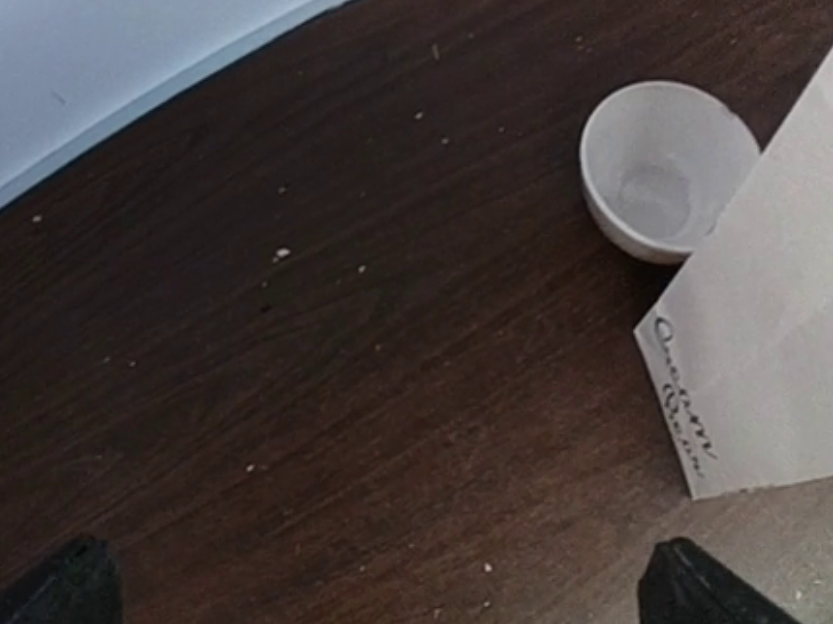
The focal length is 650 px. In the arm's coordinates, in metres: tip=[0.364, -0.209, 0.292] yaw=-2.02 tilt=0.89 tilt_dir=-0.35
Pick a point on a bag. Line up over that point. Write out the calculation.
Bag: pixel (808, 347)
Where the gripper would land: (443, 557)
Error right in the image ≈ 0.138 m
Error up in the image ≈ 0.061 m
Image right, in the arm's axes = (cos(yaw), sin(yaw)) = (cos(-2.02), sin(-2.02)) = (-0.434, -0.901)
Image up, in the arm's axes = (-sin(yaw), cos(yaw)) = (0.901, -0.434)
Move = error right × image right + error up × image up = 0.138 × (-0.434, -0.901) + 0.061 × (0.901, -0.434) = (-0.005, -0.151) m
Goal = tip + move = (0.364, -0.209) + (-0.005, -0.151) = (0.359, -0.360) m
Distance to move = √((-0.005)² + (-0.151)²) = 0.151 m
Lined up to begin with (within 0.02 m)? 0.151 ≥ 0.02, so no
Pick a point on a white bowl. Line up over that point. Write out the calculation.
White bowl: pixel (665, 154)
Where the gripper would land: (443, 557)
Error right in the image ≈ 0.157 m
Error up in the image ≈ 0.240 m
Image right, in the arm's axes = (cos(yaw), sin(yaw)) = (cos(-2.02), sin(-2.02)) = (-0.434, -0.901)
Image up, in the arm's axes = (-sin(yaw), cos(yaw)) = (0.901, -0.434)
Move = error right × image right + error up × image up = 0.157 × (-0.434, -0.901) + 0.240 × (0.901, -0.434) = (0.148, -0.246) m
Goal = tip + move = (0.364, -0.209) + (0.148, -0.246) = (0.512, -0.455) m
Distance to move = √(0.148² + (-0.246)²) = 0.287 m
Lined up to begin with (within 0.02 m)? 0.287 ≥ 0.02, so no
